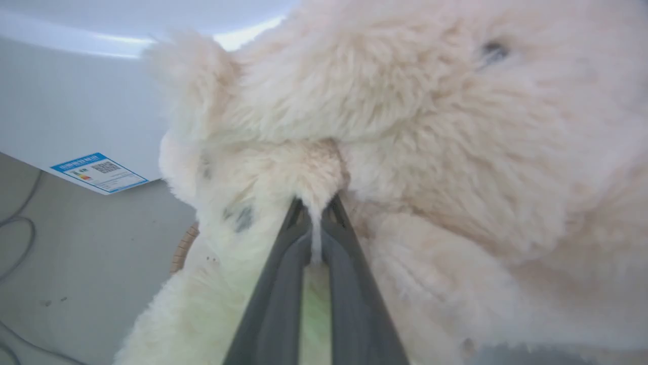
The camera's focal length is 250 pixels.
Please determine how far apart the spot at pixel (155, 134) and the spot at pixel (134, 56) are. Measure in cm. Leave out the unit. 12.8
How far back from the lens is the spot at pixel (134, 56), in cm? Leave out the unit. 23.2
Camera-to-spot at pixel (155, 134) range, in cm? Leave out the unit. 33.6
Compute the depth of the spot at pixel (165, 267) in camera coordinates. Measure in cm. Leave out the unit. 39.6
